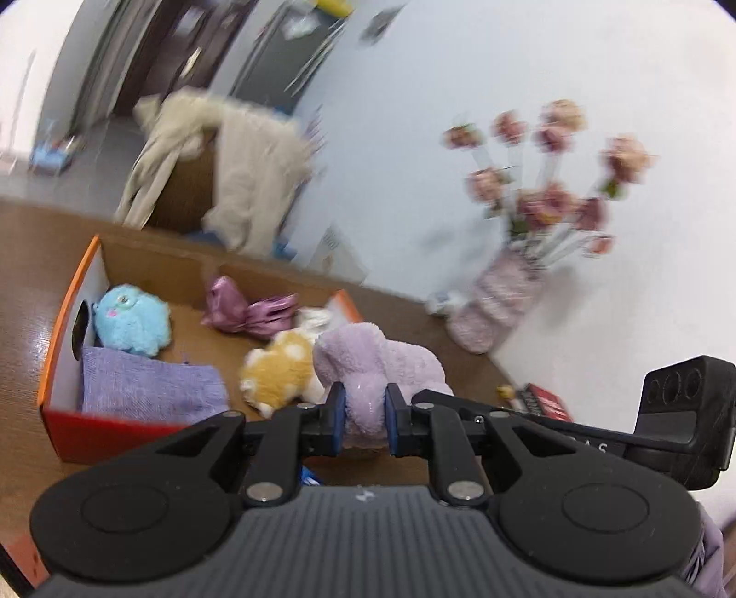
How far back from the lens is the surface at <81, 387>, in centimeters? 19.5 centimeters
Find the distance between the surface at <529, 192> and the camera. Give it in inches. 29.0 inches
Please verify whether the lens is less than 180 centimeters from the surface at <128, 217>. Yes
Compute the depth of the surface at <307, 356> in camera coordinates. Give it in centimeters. 34.1 centimeters
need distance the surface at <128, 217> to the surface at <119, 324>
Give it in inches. 29.8 inches
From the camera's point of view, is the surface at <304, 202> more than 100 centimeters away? Yes
